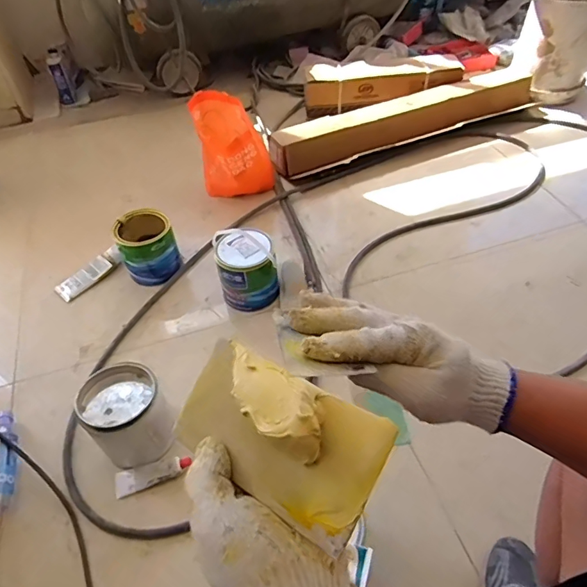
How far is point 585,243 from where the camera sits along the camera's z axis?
4.460 ft

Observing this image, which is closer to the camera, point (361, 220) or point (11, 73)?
point (361, 220)

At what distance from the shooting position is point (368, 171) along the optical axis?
1627 millimetres

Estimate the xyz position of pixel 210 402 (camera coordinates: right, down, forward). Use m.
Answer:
(-0.064, 0.084, 0.361)

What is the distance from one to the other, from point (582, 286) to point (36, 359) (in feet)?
4.735

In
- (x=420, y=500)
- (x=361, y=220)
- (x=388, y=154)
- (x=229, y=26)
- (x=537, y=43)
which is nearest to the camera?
(x=420, y=500)

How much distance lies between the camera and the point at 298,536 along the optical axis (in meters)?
0.294

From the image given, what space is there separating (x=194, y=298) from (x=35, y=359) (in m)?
0.418

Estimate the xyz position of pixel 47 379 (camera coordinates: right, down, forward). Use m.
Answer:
(-0.579, 0.202, 1.096)

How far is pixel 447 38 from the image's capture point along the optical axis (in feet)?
7.827

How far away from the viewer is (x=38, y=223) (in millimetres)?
1539

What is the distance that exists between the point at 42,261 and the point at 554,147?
181.2 centimetres

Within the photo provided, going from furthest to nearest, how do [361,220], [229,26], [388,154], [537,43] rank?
[229,26] > [537,43] > [388,154] > [361,220]

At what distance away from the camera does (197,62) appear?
6.498ft

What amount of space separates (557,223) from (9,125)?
7.124 feet

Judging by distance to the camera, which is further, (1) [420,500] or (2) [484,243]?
(2) [484,243]

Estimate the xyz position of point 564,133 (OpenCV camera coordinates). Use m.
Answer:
(1.052, -0.621, 1.814)

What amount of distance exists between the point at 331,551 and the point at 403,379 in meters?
0.143

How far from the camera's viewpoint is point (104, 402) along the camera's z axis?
2.950ft

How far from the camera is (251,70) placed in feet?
7.228

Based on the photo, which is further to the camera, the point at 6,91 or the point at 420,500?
the point at 6,91

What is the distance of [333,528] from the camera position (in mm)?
283

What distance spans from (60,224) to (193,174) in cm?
46.5
